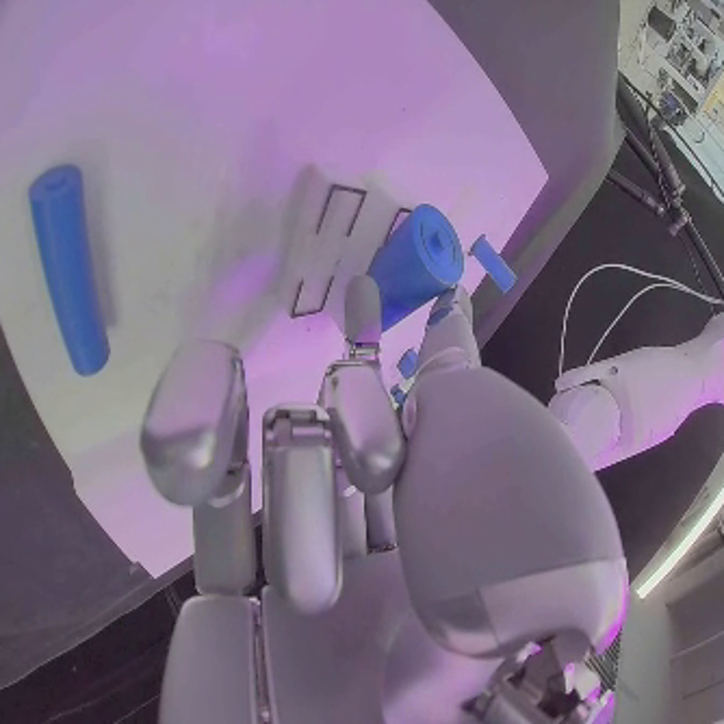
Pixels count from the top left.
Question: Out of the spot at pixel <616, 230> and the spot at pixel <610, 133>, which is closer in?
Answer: spot at pixel <610, 133>

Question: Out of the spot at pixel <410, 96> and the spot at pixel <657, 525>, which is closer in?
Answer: spot at pixel <410, 96>

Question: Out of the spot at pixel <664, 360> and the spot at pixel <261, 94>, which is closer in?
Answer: spot at pixel <261, 94>

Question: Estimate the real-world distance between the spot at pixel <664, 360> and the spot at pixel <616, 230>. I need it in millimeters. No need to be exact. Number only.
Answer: 482

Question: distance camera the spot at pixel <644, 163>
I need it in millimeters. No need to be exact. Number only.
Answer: 424

